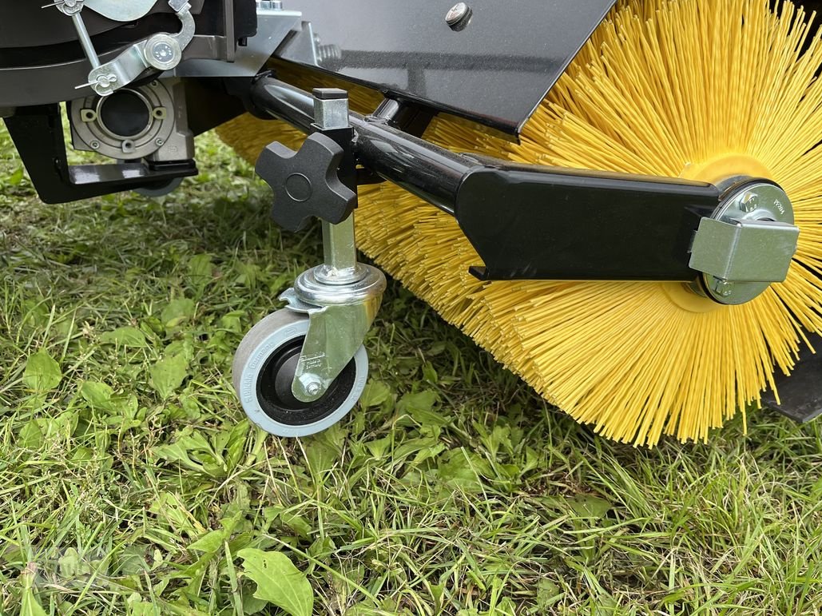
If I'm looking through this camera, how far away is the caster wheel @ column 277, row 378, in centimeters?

83.7 centimeters

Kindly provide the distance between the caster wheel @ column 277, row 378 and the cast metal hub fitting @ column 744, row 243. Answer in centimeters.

39.3 centimeters

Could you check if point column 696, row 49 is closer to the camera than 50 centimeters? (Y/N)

N

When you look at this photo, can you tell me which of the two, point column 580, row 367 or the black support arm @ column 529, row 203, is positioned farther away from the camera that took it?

point column 580, row 367

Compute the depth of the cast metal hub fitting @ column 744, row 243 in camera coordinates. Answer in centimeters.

78.8 centimeters

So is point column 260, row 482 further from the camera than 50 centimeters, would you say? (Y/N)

Y

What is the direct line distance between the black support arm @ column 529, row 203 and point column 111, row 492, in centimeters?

44.2 centimeters

